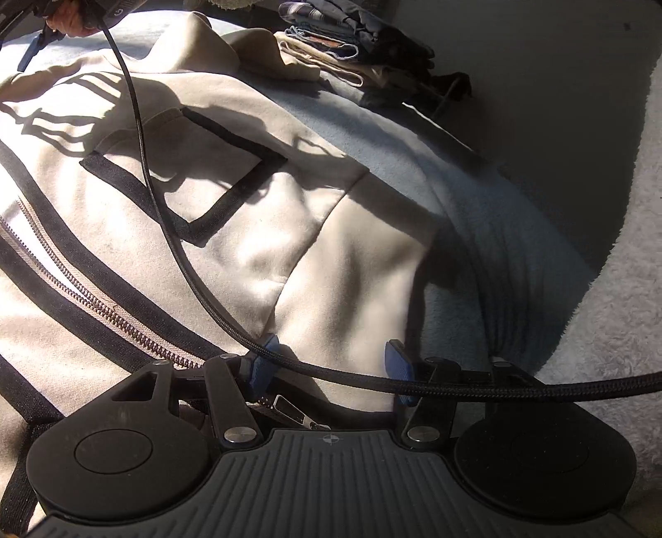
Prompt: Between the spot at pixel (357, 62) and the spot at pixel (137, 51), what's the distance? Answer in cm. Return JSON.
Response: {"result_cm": 37.2}

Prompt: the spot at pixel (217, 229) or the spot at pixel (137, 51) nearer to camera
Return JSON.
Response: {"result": "spot at pixel (217, 229)"}

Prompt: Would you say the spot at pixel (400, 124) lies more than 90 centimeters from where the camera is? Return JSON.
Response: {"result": false}

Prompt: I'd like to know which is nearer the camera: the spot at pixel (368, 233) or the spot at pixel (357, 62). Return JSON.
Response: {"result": "spot at pixel (368, 233)"}

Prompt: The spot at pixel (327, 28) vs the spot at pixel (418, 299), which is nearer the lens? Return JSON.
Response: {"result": "spot at pixel (418, 299)"}

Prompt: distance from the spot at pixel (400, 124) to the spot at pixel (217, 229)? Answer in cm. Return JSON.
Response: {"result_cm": 43.5}

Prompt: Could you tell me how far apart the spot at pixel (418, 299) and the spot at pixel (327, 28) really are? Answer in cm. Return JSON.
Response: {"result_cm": 48.5}

